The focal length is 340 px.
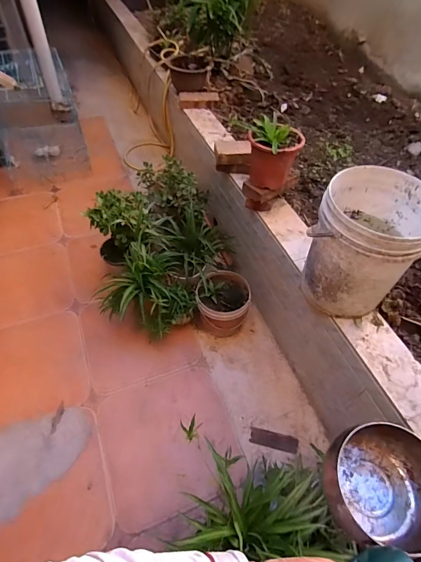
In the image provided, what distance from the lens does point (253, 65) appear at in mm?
2200

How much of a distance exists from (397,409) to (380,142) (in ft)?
4.69

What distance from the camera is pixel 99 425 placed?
1.37 m

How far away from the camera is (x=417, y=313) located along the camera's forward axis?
1.11m

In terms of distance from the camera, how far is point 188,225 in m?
1.54

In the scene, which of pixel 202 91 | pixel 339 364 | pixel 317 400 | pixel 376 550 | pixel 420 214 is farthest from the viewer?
pixel 202 91

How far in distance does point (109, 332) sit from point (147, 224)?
53.1 centimetres

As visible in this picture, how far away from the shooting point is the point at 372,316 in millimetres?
1091

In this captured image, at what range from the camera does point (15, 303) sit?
173.9 cm

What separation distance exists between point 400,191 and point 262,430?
3.249ft

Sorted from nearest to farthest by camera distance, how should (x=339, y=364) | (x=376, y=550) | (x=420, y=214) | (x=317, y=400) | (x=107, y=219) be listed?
(x=376, y=550) < (x=420, y=214) < (x=339, y=364) < (x=317, y=400) < (x=107, y=219)

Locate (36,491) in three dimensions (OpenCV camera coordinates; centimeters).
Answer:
(-61.2, 73.8, 119.1)

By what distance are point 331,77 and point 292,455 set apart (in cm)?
239.8

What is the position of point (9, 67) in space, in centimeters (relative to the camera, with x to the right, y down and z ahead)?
(-130.3, -138.5, 220.4)

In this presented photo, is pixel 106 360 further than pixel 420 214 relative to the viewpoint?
Yes

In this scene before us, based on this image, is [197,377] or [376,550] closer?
[376,550]

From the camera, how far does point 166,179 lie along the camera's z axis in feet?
5.67

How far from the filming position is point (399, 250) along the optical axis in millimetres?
812

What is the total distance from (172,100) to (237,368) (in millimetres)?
1680

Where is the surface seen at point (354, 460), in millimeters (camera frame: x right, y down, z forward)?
(214, 267, 505)

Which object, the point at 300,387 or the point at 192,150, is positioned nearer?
the point at 300,387

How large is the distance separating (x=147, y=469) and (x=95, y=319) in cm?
67.8

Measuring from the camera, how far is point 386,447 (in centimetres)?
51.1
